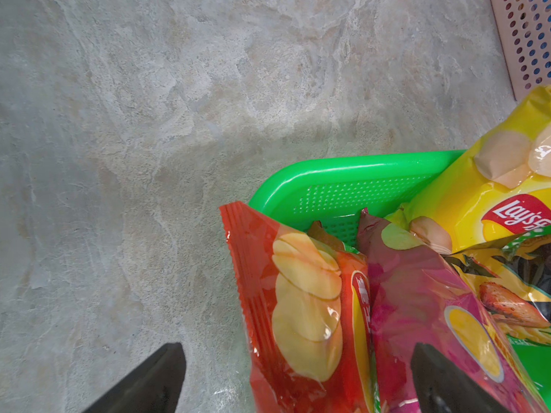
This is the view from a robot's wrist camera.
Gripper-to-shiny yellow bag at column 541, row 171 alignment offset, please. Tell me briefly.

The offset is 18.6cm to the right and 2.9cm up.

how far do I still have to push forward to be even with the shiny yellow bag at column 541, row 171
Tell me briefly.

11.9cm ahead.

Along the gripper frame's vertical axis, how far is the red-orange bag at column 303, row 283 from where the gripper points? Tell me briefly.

Jog 1.2cm up.

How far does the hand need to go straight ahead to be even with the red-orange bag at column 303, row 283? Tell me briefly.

Roughly 2.2cm ahead of the tips.

